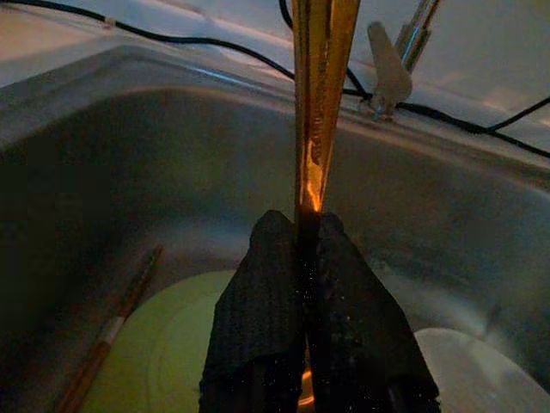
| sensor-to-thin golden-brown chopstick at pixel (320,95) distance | 69 mm |
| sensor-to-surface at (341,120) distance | 322 mm |
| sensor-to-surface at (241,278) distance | 70 mm |
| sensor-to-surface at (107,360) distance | 243 mm |
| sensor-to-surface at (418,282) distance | 381 mm |
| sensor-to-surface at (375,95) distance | 342 mm |
